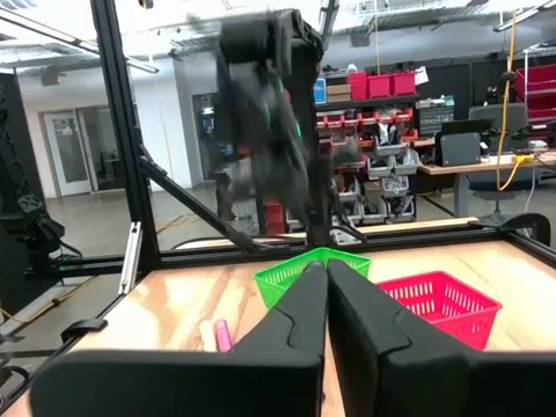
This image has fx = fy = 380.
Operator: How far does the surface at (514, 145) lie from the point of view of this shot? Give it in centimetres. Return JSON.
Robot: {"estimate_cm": 227.3}
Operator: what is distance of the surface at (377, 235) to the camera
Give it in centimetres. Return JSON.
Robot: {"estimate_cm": 78.4}
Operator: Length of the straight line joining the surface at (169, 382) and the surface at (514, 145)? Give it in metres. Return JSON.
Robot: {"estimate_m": 2.714}
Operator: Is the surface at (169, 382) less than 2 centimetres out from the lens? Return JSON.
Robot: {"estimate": false}
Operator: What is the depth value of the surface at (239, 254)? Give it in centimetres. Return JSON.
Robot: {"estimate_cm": 77.7}
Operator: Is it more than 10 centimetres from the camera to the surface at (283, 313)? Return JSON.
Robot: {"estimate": false}
